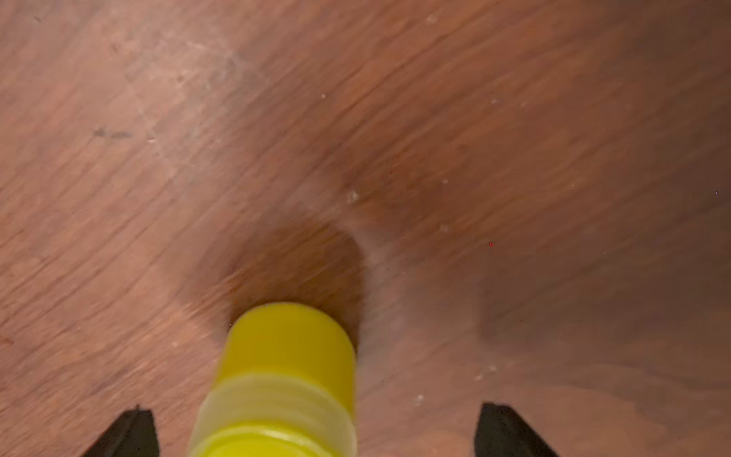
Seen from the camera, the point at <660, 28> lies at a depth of 8.2 cm.
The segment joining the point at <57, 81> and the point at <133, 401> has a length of 8.5 cm.
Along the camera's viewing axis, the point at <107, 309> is 11.2 cm out.
